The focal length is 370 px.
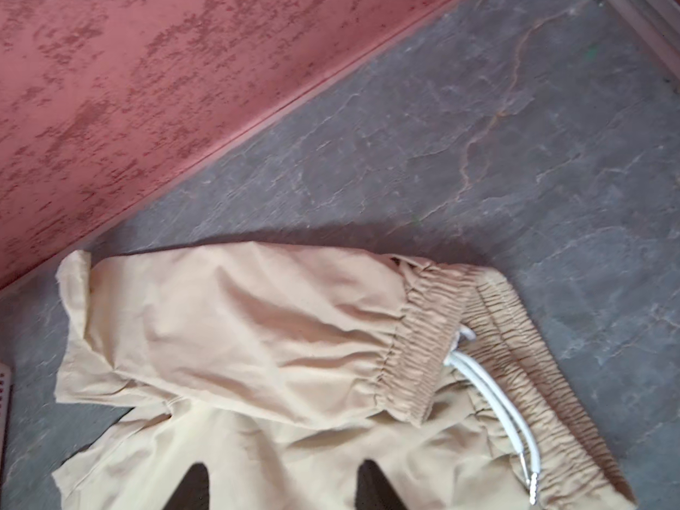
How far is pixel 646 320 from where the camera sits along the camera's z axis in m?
0.28

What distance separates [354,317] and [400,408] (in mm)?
71

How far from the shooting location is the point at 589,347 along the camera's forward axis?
28.6cm

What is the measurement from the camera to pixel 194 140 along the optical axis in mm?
460

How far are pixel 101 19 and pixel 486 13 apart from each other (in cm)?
36.0

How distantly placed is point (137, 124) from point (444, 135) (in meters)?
0.34

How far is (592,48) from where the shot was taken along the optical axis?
34.9cm

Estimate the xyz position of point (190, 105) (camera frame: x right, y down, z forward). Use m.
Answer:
(-0.177, -0.164, 0.415)

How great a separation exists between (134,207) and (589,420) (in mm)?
533

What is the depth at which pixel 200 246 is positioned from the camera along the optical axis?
40.6 cm

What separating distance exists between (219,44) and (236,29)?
0.02 meters

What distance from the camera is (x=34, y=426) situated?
1.415 ft

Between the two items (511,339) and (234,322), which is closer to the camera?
(511,339)

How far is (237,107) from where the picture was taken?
44.2cm

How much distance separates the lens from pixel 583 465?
0.24 m

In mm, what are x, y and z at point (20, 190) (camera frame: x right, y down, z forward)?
(-420, -80, 421)

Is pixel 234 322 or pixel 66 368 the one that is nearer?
pixel 234 322

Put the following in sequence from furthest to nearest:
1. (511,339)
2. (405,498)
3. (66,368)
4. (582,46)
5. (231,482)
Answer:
(66,368)
(582,46)
(231,482)
(511,339)
(405,498)

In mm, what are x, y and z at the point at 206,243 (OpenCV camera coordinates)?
(-166, -13, 429)

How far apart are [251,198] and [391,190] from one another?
16.1 cm

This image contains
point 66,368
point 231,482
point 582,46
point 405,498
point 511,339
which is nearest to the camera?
point 405,498

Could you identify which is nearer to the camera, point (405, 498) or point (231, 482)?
point (405, 498)

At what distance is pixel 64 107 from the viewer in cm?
35.6
